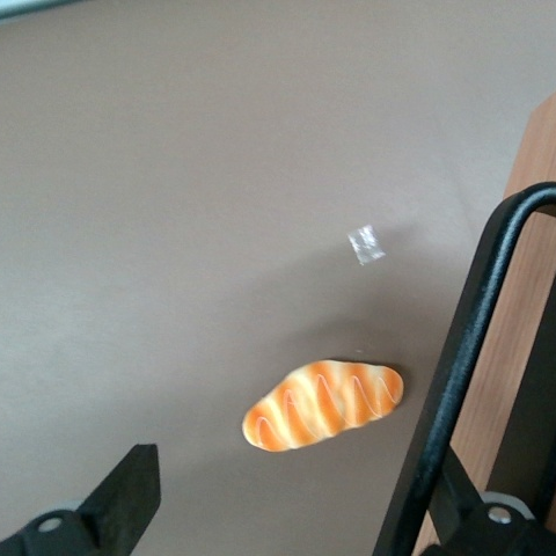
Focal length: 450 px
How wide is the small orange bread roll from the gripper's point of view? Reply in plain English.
About 60 mm across.
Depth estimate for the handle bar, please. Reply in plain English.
The depth is 116 mm.
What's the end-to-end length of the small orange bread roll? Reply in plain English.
close to 135 mm
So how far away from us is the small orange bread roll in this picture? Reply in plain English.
Estimated at 357 mm.
